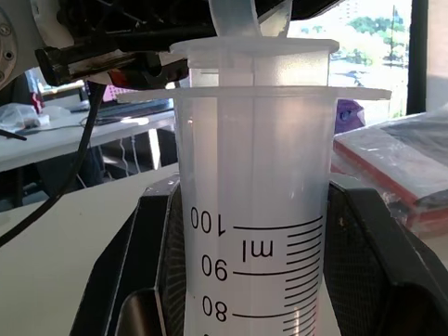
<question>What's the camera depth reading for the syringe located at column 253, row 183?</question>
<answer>74 mm</answer>
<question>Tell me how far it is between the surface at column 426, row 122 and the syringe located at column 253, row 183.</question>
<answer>483 mm</answer>
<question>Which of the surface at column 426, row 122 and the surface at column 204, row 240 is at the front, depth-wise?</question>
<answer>The surface at column 204, row 240</answer>
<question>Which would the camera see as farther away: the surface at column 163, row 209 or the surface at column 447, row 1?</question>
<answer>The surface at column 447, row 1</answer>
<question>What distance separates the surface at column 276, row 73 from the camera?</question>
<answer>73 mm</answer>
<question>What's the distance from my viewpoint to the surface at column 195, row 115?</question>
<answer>76 mm</answer>
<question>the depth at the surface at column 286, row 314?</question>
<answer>82 mm</answer>
